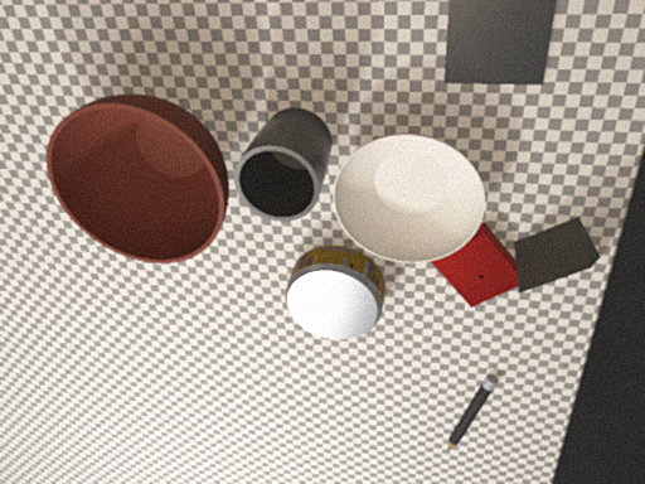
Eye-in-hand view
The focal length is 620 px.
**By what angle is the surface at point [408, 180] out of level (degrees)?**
0

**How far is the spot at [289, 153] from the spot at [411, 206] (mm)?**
127

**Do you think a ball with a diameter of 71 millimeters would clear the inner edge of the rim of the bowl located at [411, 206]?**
yes

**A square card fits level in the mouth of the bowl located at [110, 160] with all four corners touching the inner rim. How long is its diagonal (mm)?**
127

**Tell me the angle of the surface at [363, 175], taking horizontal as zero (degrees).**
35

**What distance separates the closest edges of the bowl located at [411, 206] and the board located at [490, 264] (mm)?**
15

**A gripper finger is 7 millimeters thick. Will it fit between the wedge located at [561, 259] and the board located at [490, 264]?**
no

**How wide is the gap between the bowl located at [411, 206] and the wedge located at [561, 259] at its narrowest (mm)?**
43

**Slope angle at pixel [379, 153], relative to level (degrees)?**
35

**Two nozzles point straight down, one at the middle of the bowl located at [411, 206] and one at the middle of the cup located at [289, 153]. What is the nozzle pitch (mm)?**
93

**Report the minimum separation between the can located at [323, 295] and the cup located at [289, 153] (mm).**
70

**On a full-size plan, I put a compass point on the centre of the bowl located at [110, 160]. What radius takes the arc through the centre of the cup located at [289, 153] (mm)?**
106

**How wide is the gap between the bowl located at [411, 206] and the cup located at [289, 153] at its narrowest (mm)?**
8

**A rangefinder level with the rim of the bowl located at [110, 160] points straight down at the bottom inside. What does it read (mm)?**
69

